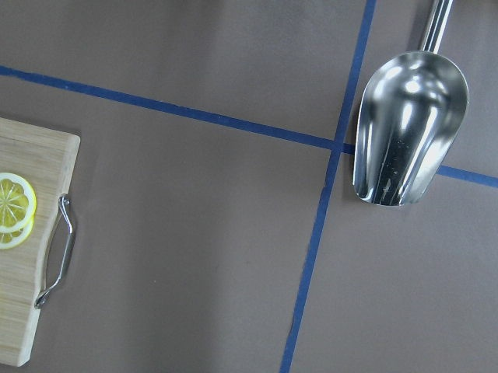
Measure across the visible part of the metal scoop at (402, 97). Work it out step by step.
Actual size ≈ 9.4 cm
Opposite edges: (368, 83), (460, 122)
Size in the image = √((460 - 368)² + (122 - 83)²) = 100 px
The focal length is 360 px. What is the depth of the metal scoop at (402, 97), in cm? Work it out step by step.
Distance = focal length × actual size / size in the image = 360 × 9.4 / 100 = 33.8 cm
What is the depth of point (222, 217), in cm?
37.3
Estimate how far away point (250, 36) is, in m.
0.374
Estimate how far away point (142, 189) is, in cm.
37.3
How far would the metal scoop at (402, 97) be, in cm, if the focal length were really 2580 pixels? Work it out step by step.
Distance = focal length × actual size / size in the image = 2580 × 9.4 / 100 = 242.5 cm
